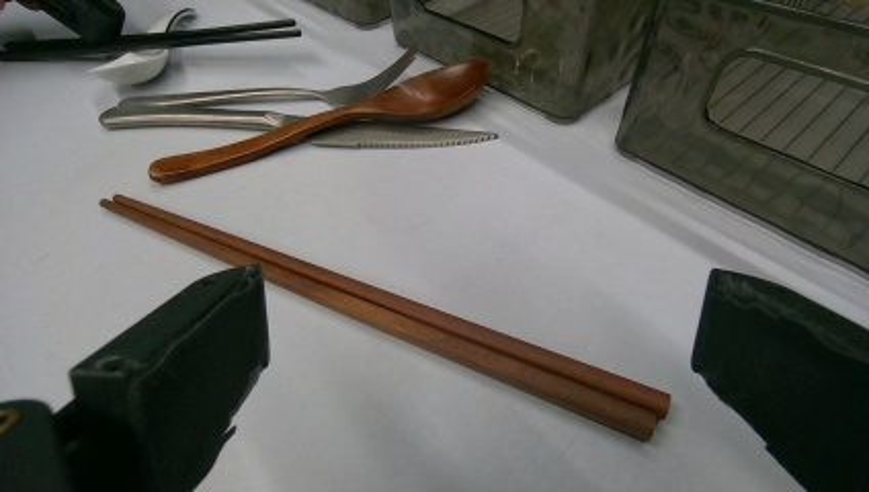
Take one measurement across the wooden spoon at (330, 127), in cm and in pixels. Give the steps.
Real span ≈ 17.6 cm
Opposite edges: (163, 182), (486, 77)
Span in the image = √((486 − 163)² + (182 − 77)²) = 340 px
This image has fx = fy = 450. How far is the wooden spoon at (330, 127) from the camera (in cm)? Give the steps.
Depth = focal length × real span ÷ span in the image = 450 × 17.6 ÷ 340 = 23.3 cm
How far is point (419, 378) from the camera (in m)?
0.147
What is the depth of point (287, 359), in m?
0.155
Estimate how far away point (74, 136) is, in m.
0.260
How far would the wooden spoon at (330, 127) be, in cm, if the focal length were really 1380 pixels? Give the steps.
Depth = focal length × real span ÷ span in the image = 1380 × 17.6 ÷ 340 = 71.4 cm
